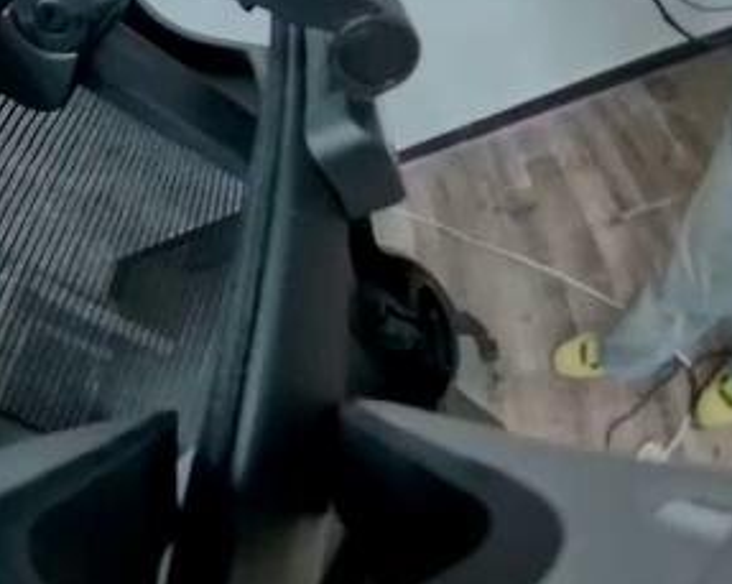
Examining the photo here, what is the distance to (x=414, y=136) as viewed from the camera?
1277mm

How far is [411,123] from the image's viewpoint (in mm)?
1223

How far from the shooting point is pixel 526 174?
115.9cm

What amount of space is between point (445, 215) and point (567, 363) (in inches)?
21.32

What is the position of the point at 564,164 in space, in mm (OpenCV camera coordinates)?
(607, -352, 1123)

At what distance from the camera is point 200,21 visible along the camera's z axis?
78.0cm

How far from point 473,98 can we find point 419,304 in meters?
1.04

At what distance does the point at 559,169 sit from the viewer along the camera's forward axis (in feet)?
3.69

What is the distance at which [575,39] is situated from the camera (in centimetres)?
102.6

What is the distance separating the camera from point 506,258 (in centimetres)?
109.9

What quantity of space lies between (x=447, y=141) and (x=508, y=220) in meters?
0.35

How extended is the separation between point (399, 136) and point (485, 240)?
0.46 meters

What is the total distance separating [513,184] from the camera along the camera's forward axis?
3.815 ft

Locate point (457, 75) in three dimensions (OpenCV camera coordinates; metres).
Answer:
(0.311, -0.638, 1.097)

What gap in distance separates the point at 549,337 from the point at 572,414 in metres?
0.19

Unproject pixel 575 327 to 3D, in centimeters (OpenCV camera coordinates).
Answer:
(51.5, 9.6, 97.2)

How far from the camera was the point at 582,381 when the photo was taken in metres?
0.92

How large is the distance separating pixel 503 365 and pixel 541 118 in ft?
2.59
